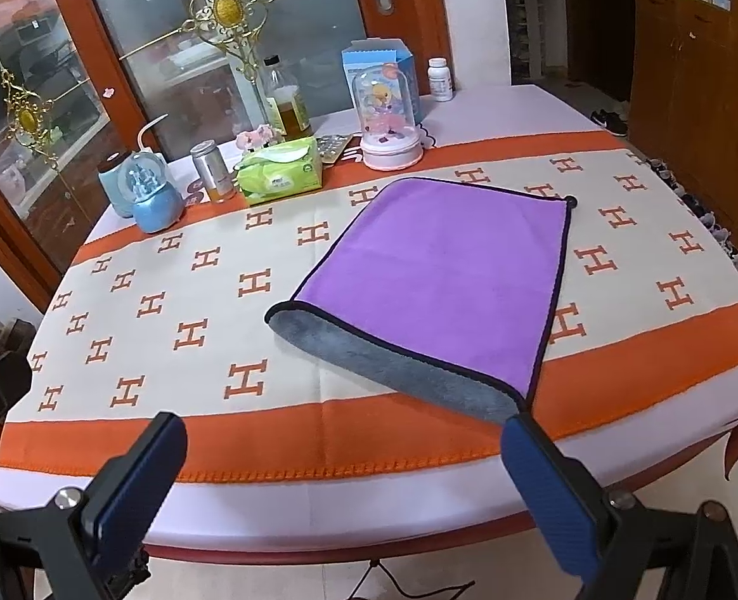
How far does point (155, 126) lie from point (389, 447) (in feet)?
3.279

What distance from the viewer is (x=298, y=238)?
556mm

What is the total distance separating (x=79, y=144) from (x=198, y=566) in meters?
1.330

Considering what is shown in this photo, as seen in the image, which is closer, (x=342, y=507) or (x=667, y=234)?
(x=342, y=507)

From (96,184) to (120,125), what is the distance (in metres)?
0.297

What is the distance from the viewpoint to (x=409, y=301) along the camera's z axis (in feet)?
1.427

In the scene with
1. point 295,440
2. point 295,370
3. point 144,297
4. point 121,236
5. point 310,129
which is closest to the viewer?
point 295,440

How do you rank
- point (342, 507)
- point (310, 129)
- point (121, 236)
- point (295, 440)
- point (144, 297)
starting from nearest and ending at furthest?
point (342, 507), point (295, 440), point (144, 297), point (121, 236), point (310, 129)

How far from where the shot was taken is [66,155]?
86.6 centimetres

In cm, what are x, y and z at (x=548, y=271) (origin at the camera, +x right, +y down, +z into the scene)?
(21.5, -3.4, 42.8)

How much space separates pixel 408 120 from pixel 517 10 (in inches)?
120.00

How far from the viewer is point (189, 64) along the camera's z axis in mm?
761

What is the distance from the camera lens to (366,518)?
294 millimetres

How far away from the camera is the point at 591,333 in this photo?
0.368 m

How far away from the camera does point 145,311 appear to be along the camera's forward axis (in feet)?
1.681

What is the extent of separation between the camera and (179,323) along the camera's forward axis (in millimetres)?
483

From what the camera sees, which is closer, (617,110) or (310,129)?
(310,129)

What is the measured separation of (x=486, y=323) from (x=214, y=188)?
0.534 meters

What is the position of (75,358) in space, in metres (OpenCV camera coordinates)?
(-0.458, 0.092, 0.476)

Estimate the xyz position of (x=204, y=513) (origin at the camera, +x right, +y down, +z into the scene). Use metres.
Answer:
(-0.156, 0.208, 0.311)

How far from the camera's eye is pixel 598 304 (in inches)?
15.32

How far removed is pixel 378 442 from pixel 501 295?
21.0 cm

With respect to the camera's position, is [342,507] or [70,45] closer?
[342,507]
